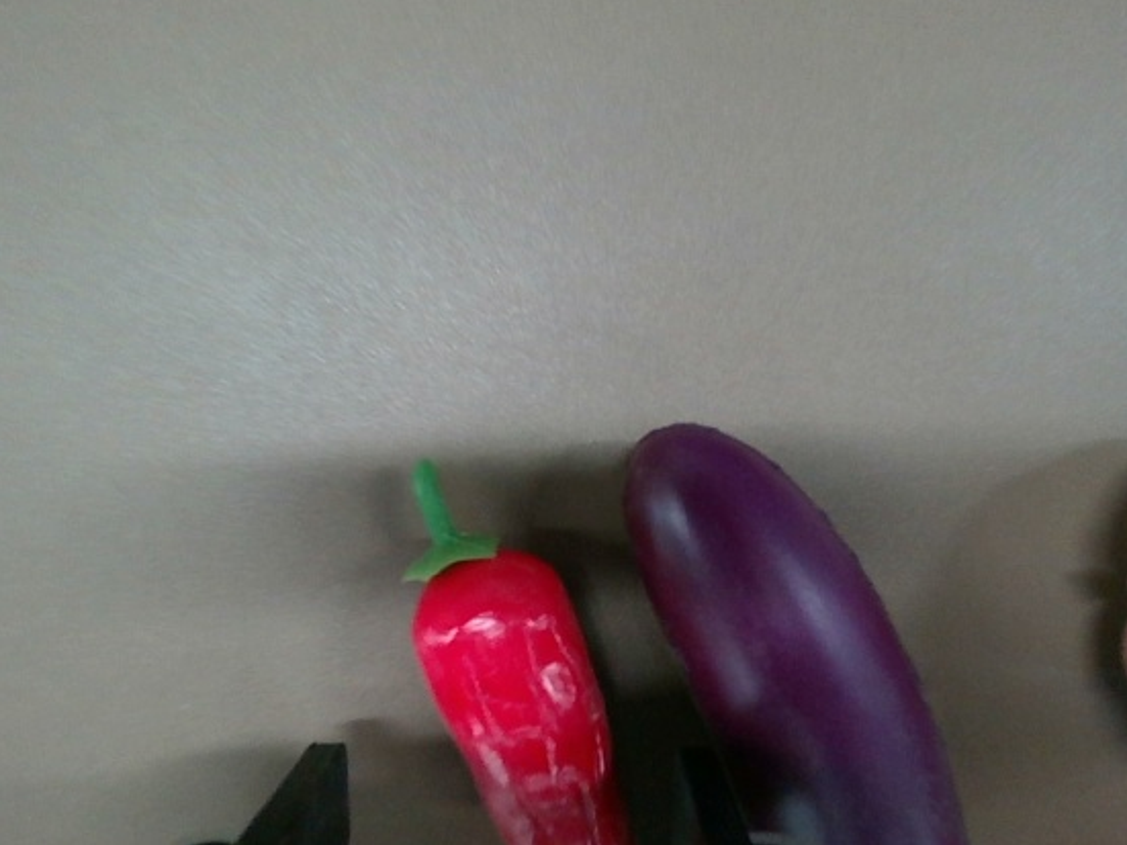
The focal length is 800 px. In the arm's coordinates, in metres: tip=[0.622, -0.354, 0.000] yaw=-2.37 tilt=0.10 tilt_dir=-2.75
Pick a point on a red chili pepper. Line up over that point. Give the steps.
Red chili pepper: at (498, 631)
Going straight down, the gripper lands at: (510, 781)
Error right in the picture ≈ -0.001 m
Error up in the picture ≈ 0.039 m
Picture right, in the arm's axes = (cos(yaw), sin(yaw)) = (cos(-2.37), sin(-2.37)) = (-0.717, -0.697)
Picture up, in the arm's axes = (-sin(yaw), cos(yaw)) = (0.697, -0.717)
Move = error right · picture right + error up · picture up = -0.001 · (-0.717, -0.697) + 0.039 · (0.697, -0.717) = (0.028, -0.027) m
New position = tip + move = (0.622, -0.354) + (0.028, -0.027) = (0.650, -0.381) m
Distance to move = √(0.028² + (-0.027)²) = 0.039 m
Lined up before moving (within 0.02 m)? 0.039 ≥ 0.02, so no
